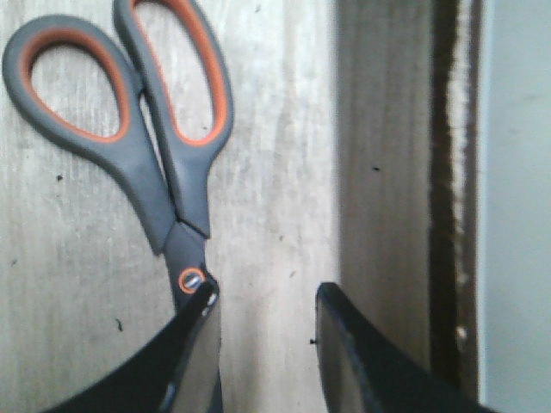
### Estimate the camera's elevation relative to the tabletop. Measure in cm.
16.8

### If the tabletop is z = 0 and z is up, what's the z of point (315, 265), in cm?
0.0

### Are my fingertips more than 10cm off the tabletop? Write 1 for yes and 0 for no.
0

